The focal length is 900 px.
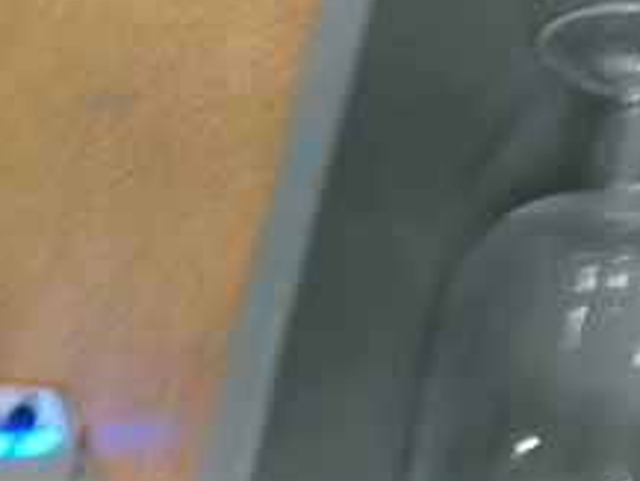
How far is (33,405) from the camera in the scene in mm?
485

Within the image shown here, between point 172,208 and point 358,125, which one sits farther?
point 172,208

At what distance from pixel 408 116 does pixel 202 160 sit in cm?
24.5

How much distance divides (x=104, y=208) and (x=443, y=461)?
0.922 ft

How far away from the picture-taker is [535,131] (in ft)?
0.891

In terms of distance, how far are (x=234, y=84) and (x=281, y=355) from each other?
0.875 ft

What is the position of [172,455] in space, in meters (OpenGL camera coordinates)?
(-0.071, -0.104, -0.437)

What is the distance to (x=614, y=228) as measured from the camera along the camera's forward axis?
11.00 inches

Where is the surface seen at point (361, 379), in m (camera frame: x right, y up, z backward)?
(0.011, -0.035, -0.229)

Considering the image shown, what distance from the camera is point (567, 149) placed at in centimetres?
28.8

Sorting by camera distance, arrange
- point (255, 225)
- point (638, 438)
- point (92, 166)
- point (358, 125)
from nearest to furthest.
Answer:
1. point (358, 125)
2. point (638, 438)
3. point (255, 225)
4. point (92, 166)

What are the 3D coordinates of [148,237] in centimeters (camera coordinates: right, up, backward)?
(-8.8, 0.1, -46.8)

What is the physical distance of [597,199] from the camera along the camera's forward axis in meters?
0.284

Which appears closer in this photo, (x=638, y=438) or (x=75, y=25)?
(x=638, y=438)

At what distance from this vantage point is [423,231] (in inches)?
9.35

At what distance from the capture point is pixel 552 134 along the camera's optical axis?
0.919ft

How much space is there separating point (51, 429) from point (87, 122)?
0.168 metres

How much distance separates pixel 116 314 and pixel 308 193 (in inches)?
11.47

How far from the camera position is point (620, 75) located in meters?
0.285

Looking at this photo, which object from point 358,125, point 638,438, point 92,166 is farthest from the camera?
point 92,166

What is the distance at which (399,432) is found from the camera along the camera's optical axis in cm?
24.8

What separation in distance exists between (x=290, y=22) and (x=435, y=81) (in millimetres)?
218

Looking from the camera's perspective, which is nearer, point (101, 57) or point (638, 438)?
point (638, 438)
